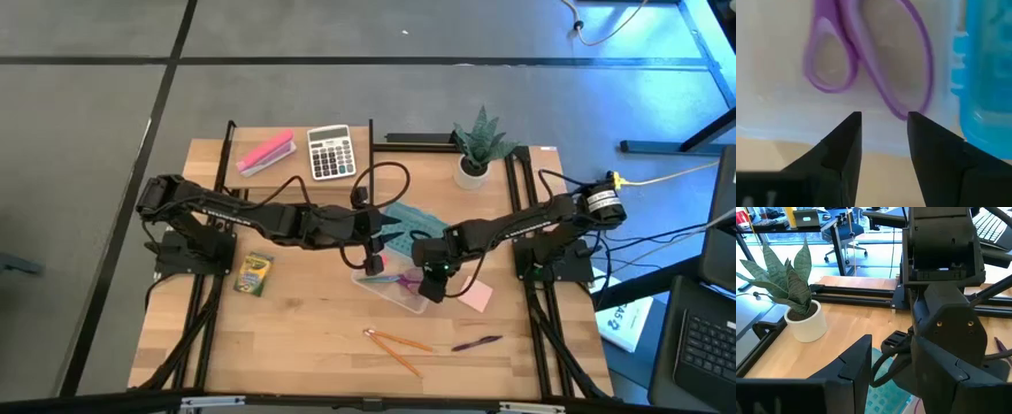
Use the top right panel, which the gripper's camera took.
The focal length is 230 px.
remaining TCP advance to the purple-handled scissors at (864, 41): 0.040 m
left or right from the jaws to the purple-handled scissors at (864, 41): Left
